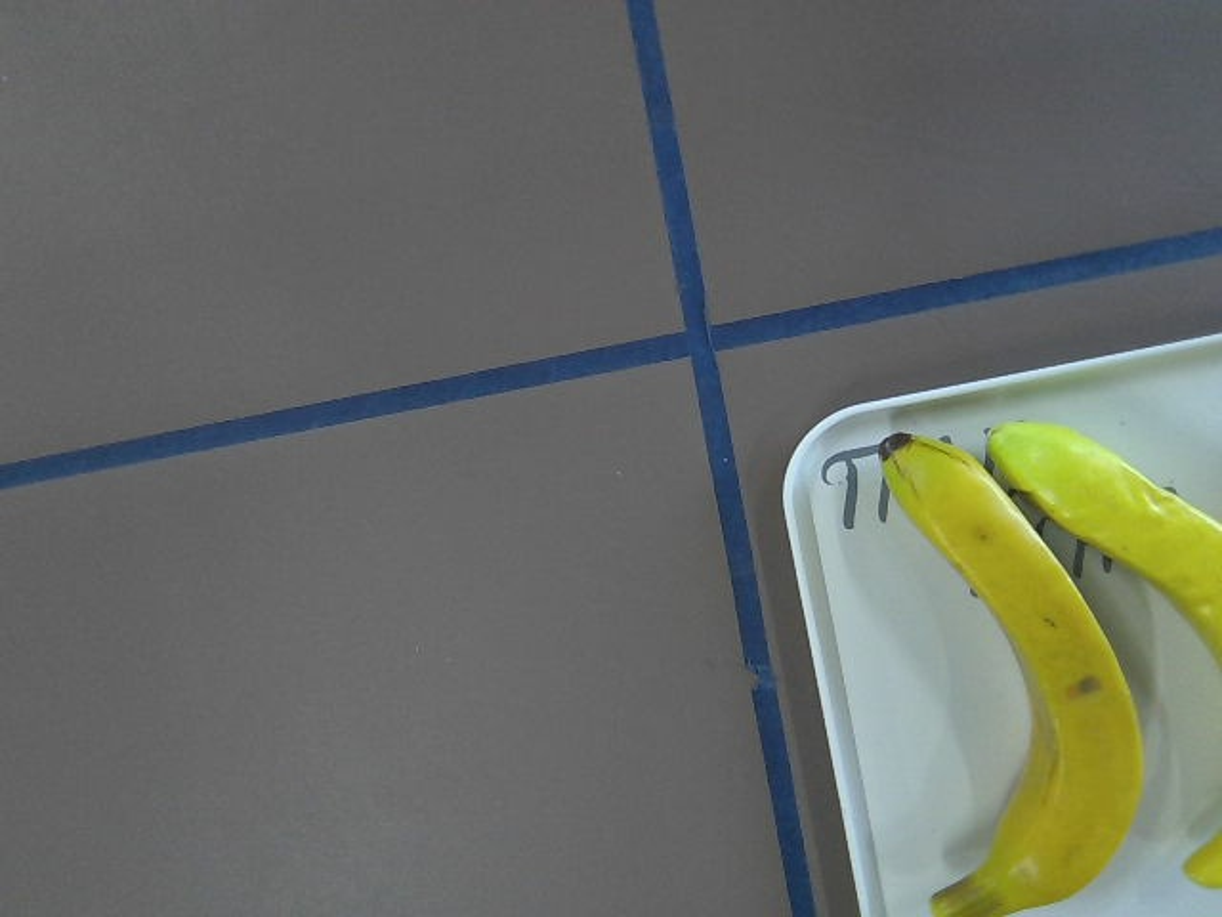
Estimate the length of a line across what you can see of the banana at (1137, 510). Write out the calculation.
True size ≈ 2.8 cm
Opposite edges: (1103, 551), (1158, 487)
Size in pixels = √((1158 - 1103)² + (551 - 487)²) = 84 px
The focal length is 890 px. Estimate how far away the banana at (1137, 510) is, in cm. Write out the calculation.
Distance = focal length × true size / size in pixels = 890 × 2.8 / 84 = 29.7 cm
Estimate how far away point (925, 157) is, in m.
0.326
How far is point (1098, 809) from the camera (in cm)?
31.2
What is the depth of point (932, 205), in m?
0.328
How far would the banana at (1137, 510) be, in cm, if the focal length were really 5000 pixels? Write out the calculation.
Distance = focal length × true size / size in pixels = 5000 × 2.8 / 84 = 166.7 cm
